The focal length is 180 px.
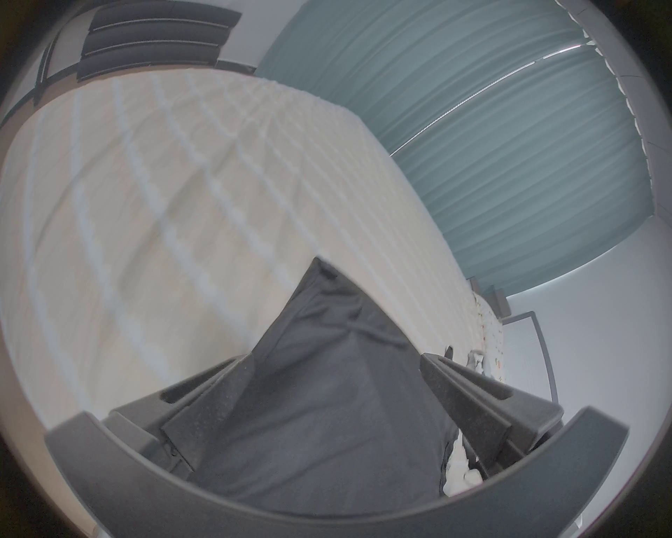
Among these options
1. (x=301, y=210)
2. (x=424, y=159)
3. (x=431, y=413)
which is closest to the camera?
(x=301, y=210)

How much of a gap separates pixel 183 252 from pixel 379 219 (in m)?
0.424

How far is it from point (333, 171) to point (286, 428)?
0.464 m

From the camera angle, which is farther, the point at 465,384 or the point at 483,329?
the point at 483,329

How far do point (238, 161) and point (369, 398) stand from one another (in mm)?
384

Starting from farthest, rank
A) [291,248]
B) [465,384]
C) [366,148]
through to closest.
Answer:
[366,148]
[291,248]
[465,384]

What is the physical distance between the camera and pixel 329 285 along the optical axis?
23.7 centimetres

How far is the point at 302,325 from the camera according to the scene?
19.9 centimetres

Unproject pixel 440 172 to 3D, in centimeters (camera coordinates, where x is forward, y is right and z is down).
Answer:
(116.2, 80.1, -73.4)

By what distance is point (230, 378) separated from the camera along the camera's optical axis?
0.225 feet

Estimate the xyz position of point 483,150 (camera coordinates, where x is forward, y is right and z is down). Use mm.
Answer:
(925, 1057, -846)

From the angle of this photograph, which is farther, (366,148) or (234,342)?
(366,148)

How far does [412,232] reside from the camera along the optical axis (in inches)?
24.58

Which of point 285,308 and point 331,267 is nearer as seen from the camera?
point 285,308

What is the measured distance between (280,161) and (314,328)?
0.274 metres

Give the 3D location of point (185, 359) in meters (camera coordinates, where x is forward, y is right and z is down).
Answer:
(0.115, -0.125, 0.075)

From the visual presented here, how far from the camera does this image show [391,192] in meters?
0.641

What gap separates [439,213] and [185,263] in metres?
1.615

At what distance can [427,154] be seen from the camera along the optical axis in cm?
113.3

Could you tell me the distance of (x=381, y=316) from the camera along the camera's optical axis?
0.296 meters

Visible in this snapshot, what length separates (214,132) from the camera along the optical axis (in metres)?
0.200

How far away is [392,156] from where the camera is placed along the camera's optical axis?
125.2 centimetres

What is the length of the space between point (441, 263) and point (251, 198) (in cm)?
82.5
